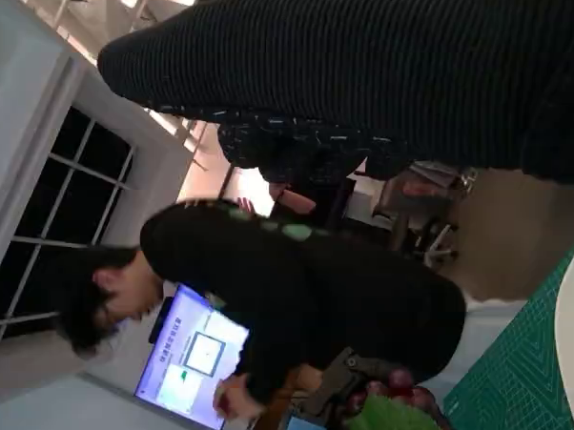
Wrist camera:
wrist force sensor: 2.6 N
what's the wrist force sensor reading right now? 2.6 N
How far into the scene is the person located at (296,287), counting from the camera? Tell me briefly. About 664 millimetres from the camera.
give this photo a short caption sideways view of people in a room
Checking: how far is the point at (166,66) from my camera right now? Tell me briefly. Depth: 79 millimetres.
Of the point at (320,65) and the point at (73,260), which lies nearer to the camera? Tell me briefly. The point at (320,65) is the nearer one.
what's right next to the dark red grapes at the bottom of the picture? a green leafy-looking thing is right next to the grapes.
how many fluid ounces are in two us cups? 16 fluid ounces
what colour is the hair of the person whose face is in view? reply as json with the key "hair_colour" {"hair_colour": "black"}
